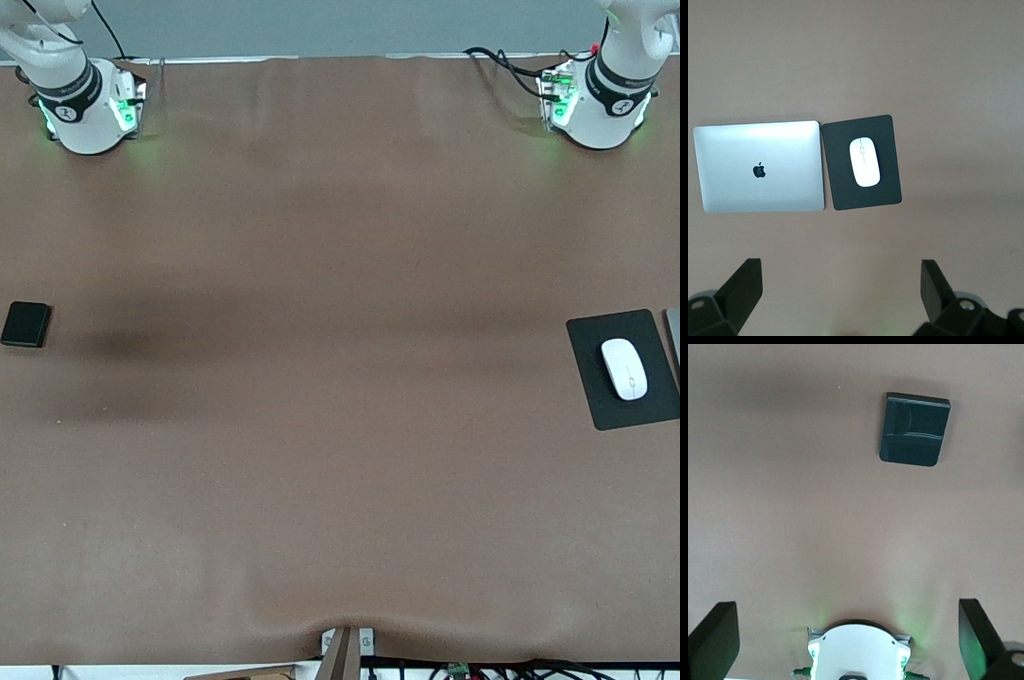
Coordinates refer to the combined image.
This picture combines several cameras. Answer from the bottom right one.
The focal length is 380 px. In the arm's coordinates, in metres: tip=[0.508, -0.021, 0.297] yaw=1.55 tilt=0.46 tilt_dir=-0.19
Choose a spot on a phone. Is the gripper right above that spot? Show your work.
Phone: at (916, 429)
Going straight down, the gripper lands at: (882, 379)
Gap right in the image ≈ 0.040 m
Gap up in the image ≈ -0.055 m
Image right, in the arm's axes = (cos(yaw), sin(yaw)) = (cos(1.55), sin(1.55)) = (0.021, 1.000)
Image up, in the arm's axes = (-sin(yaw), cos(yaw)) = (-1.000, 0.021)
Move = gap right × image right + gap up × image up = 0.040 × (0.021, 1.000) + (-0.055) × (-1.000, 0.021) = (0.056, 0.039) m
Target = tip + move = (0.508, -0.021) + (0.056, 0.039) = (0.564, 0.018) m
Distance to move = √(0.056² + 0.039²) = 0.068 m
Lined up (within 0.02 m)? 0.068 ≥ 0.02, so no
